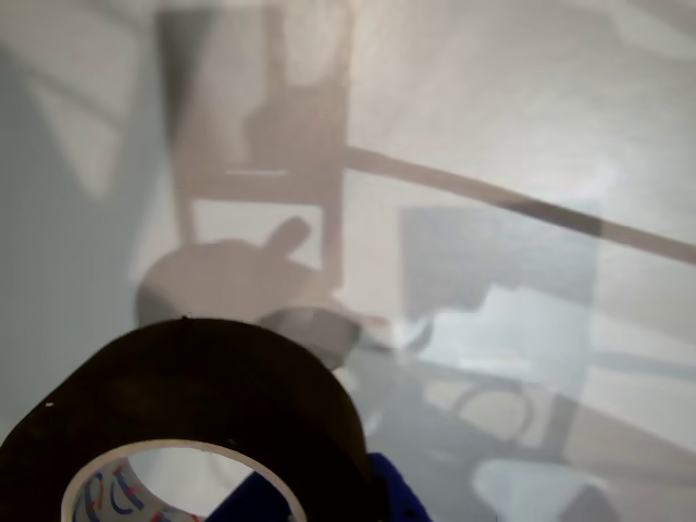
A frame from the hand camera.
the point at column 563, row 65 camera range:
90 mm
the point at column 62, row 218 camera range:
147 mm
the point at column 58, row 305 camera range:
166 mm
